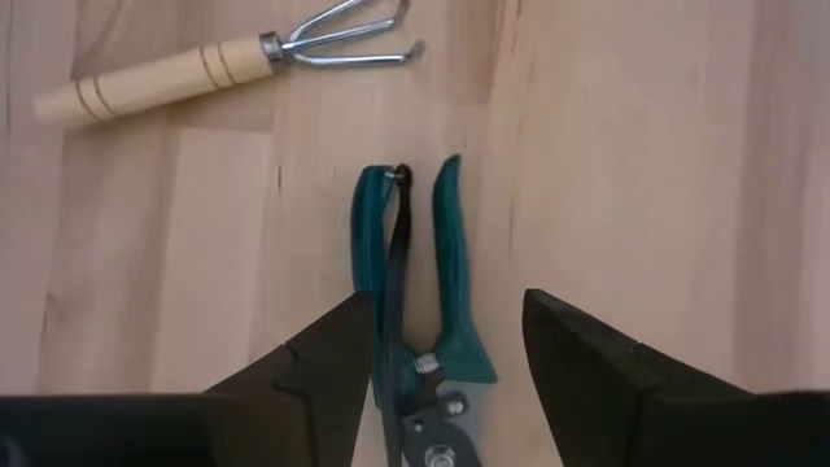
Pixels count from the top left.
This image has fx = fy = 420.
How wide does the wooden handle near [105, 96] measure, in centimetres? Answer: About 1.6 centimetres across.
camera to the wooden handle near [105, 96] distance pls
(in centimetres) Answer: It's roughly 16.4 centimetres from the lens.
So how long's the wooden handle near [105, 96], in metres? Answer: I make the wooden handle near [105, 96] about 0.091 metres.
